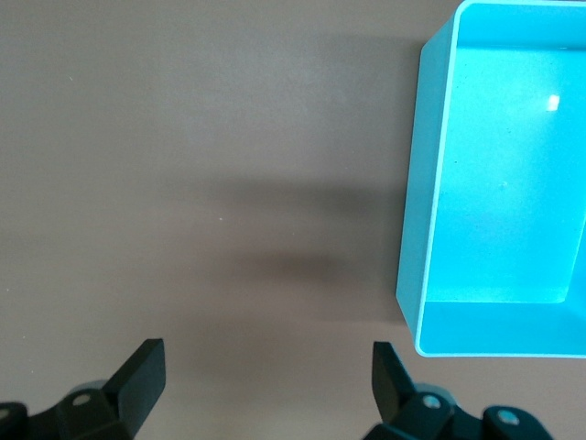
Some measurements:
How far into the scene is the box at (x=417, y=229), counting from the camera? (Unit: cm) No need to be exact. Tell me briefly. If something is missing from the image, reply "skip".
It's about 36 cm away.
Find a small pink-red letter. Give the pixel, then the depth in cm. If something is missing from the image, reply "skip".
skip
